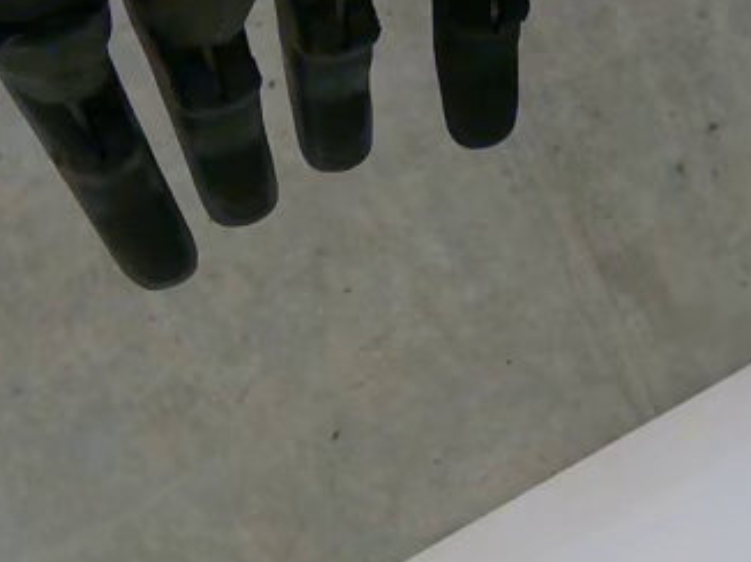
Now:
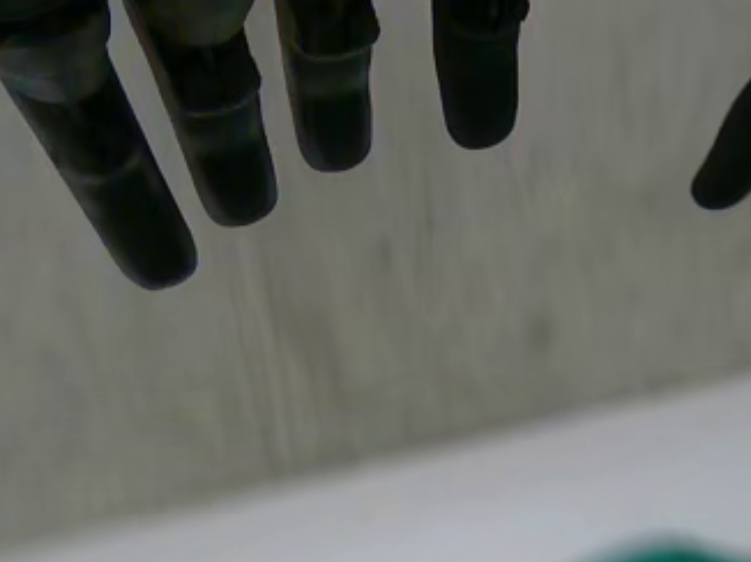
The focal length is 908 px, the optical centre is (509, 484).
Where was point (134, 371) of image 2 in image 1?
[495, 350]
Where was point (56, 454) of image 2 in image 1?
[450, 444]
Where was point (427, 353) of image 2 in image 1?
[743, 257]
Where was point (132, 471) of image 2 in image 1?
[515, 441]
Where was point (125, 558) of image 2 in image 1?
[544, 515]
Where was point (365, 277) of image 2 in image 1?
[669, 202]
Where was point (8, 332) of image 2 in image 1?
[386, 346]
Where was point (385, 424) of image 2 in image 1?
[723, 337]
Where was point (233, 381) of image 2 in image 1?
[579, 334]
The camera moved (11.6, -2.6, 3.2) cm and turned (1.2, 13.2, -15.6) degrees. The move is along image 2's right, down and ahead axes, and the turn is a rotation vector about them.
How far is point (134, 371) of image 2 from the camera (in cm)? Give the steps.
Match in image 1: (495, 350)
Lens distortion: small
With the camera's turn undone = (495, 350) rotated by (-1.2, -13.2, 15.6) degrees = (320, 338)
Disparity in x = 320 - 134 = 186 px
Pixels from centre = 320 - 509 = -189 px
Depth = (focal length * move right - pixels from centre * move ahead) / disparity = (908 * 11.6 - (-189) * 3.2) / 186 = (10532.8 - (-604.8)) / 186 = 11137.6 / 186 = 59.9 cm
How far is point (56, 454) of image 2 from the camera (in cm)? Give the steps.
Match in image 1: (450, 444)
Lens distortion: small
With the camera's turn undone = (450, 444) rotated by (-1.2, -13.2, 15.6) degrees = (247, 417)
Disparity in x = 247 - 56 = 191 px
Pixels from centre = 247 - 509 = -262 px
Depth = (focal length * move right - pixels from centre * move ahead) / disparity = (908 * 11.6 - (-262) * 3.2) / 191 = (10532.8 - (-838.4)) / 191 = 11371.2 / 191 = 59.5 cm
